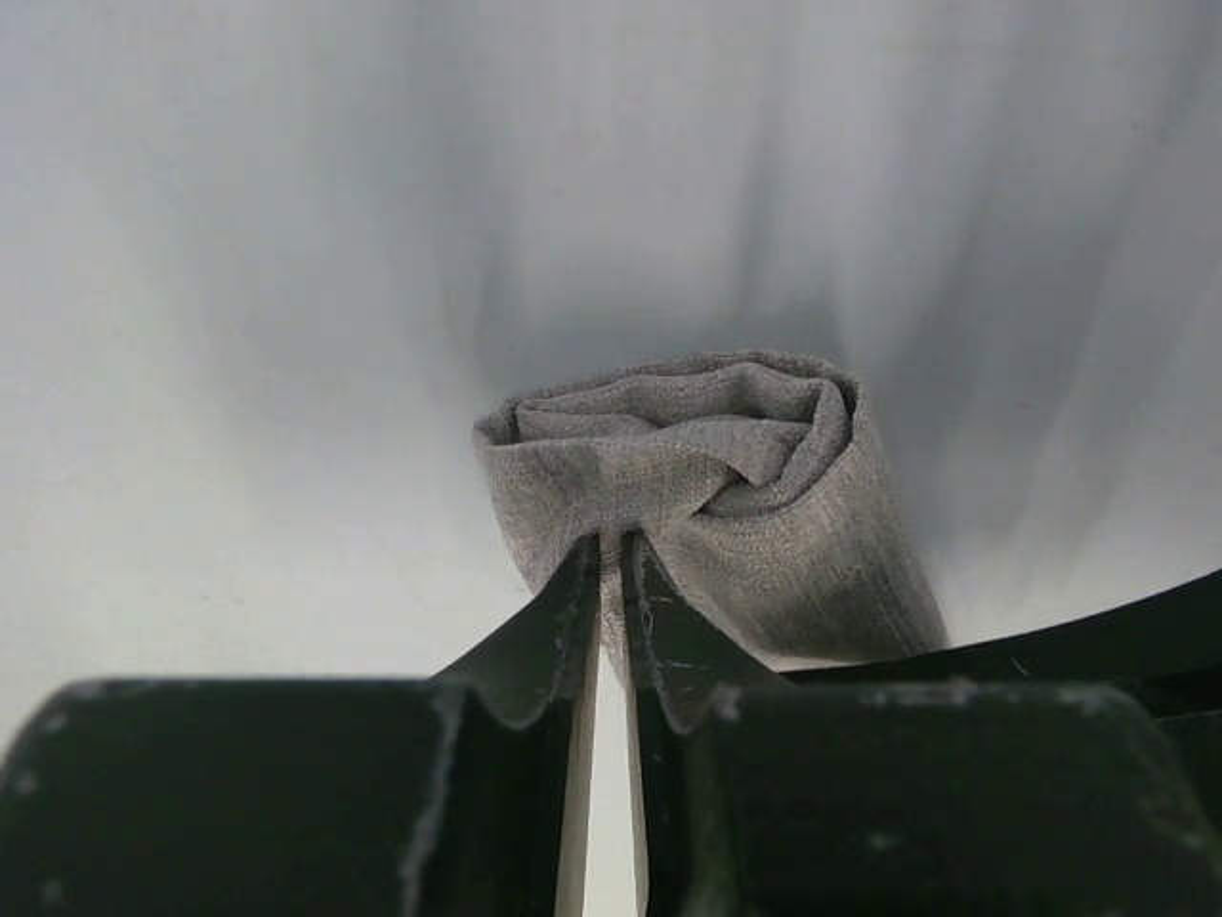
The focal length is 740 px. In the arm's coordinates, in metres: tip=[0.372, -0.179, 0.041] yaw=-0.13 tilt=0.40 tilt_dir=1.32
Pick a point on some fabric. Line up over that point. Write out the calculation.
Fabric: at (745, 459)
Where the gripper would land: (619, 496)
Offset right in the picture ≈ 0.023 m
Offset up in the picture ≈ 0.024 m
Picture right, in the arm's axes = (cos(yaw), sin(yaw)) = (cos(-0.13), sin(-0.13)) = (0.992, -0.130)
Picture up, in the arm's axes = (-sin(yaw), cos(yaw)) = (0.130, 0.992)
Move = offset right · picture right + offset up · picture up = 0.023 · (0.992, -0.130) + 0.024 · (0.130, 0.992) = (0.026, 0.021) m
Goal = tip + move = (0.372, -0.179) + (0.026, 0.021) = (0.398, -0.158) m
Distance to move = √(0.026² + 0.021²) = 0.033 m
Lined up before moving (within 0.02 m)? 0.033 ≥ 0.02, so no
